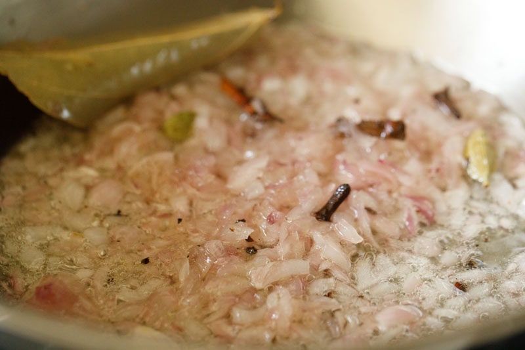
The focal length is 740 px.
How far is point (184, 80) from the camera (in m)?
0.256
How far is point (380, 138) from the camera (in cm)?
22.8
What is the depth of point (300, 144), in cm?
22.6
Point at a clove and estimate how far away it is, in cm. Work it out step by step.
Location: (333, 203)
Edge pixels: (318, 220), (348, 184)
Size in the image = √((348 - 318)² + (220 - 184)²) = 47 px
Physical size ≈ 1.3 cm
Depth = focal length · physical size / size in the image = 740 · 1.3 / 47 = 20.5 cm
